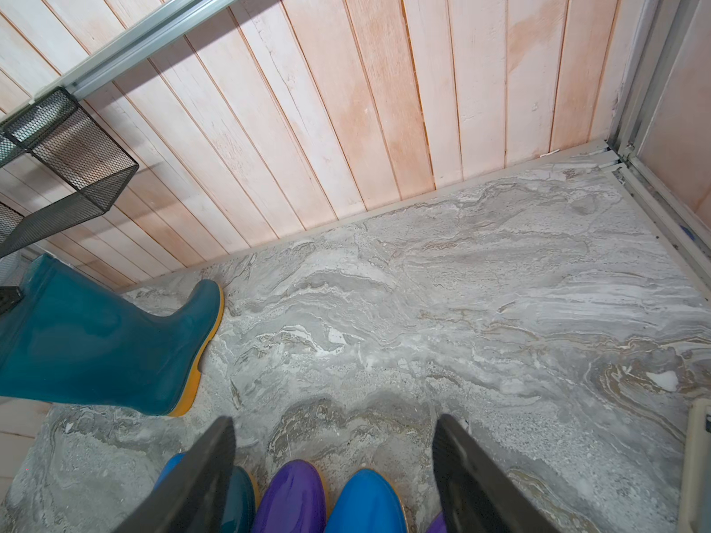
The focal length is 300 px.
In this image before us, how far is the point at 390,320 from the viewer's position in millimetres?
443

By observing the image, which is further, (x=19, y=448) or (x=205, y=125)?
(x=19, y=448)

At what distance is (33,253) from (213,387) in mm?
584

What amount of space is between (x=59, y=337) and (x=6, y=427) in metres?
0.505

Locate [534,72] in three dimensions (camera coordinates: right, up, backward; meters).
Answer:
(0.247, 0.253, -0.430)

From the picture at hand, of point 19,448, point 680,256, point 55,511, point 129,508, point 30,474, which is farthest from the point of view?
point 19,448

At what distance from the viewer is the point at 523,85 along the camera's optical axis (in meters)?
0.442

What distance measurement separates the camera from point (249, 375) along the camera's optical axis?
47.9 centimetres

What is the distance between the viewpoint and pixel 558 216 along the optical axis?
0.438 metres

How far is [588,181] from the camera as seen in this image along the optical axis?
0.450 meters

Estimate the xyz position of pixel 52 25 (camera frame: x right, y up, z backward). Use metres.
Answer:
(-0.408, 0.303, -0.369)

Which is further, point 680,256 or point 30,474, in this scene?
point 30,474

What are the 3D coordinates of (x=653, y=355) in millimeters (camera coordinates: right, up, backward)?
(299, -83, -323)

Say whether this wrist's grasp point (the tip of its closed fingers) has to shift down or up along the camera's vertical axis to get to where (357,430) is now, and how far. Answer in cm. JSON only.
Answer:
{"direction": "down", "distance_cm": 14.3}

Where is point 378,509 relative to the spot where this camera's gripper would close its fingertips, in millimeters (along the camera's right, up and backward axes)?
(27, -169, -197)

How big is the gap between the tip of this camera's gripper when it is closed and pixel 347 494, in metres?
0.273

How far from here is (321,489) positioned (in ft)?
1.089

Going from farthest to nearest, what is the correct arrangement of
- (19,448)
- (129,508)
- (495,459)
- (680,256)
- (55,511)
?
(19,448) > (55,511) > (129,508) > (680,256) > (495,459)

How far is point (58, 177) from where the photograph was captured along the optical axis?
1.755 feet

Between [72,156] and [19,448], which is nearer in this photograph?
[72,156]

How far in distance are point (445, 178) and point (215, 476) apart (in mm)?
551

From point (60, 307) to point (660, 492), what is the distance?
0.627 meters

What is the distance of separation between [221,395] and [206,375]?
0.190 ft

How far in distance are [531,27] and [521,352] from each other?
1.244ft

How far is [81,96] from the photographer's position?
396mm

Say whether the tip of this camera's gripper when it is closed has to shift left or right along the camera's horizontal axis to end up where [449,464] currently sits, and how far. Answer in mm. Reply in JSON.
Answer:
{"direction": "right", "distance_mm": 32}

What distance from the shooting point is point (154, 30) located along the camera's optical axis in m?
0.356
